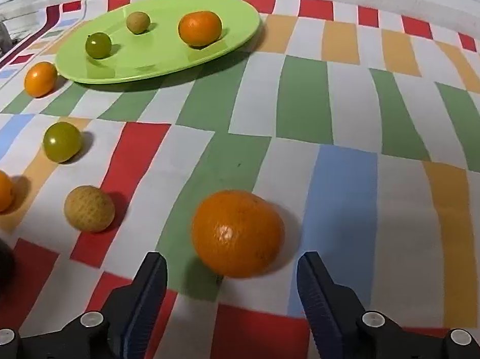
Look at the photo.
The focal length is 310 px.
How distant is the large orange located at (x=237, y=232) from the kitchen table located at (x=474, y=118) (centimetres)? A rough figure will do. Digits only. 24
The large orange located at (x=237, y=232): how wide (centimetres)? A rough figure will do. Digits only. 4
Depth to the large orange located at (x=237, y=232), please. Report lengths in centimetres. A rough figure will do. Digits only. 12
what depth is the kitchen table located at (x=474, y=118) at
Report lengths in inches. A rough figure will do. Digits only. 8
